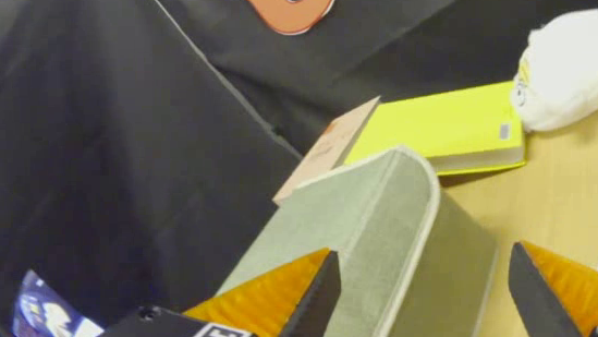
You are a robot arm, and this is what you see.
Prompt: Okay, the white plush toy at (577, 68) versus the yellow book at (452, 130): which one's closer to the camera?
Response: The white plush toy

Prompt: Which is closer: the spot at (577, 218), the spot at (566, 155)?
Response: The spot at (577, 218)

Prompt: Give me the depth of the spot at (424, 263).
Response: Around 23.7 centimeters

